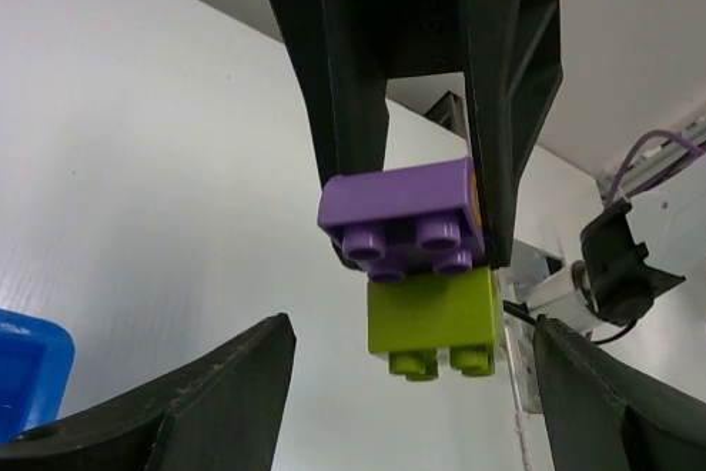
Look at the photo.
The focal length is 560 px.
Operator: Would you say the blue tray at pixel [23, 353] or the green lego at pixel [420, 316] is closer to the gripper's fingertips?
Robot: The green lego.
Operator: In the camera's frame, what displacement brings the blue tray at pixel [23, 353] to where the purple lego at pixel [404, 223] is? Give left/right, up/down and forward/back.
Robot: Right 0.164 meters, then up 0.046 meters, then back 0.113 meters.
